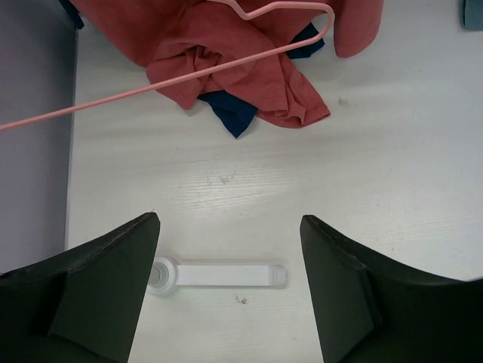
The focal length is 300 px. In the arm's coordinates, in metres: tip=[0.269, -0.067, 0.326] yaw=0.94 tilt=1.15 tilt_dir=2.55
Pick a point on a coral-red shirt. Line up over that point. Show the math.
Coral-red shirt: at (226, 53)
Spot straight below the gripper: (252, 251)
Offset right in the picture ≈ -0.033 m
Offset up in the picture ≈ 0.282 m
Picture right, in the arm's axes = (cos(yaw), sin(yaw)) = (cos(0.94), sin(0.94)) = (0.590, 0.808)
Picture up, in the arm's axes = (-sin(yaw), cos(yaw)) = (-0.808, 0.590)
Move = offset right * picture right + offset up * picture up = -0.033 * (0.590, 0.808) + 0.282 * (-0.808, 0.590) = (-0.247, 0.140) m
Goal = tip + move = (0.269, -0.067) + (-0.247, 0.140) = (0.022, 0.073) m
Distance to move = sqrt((-0.247)^2 + 0.140^2) = 0.284 m
Lined up before the move (within 0.02 m)? 0.284 >= 0.02, so no
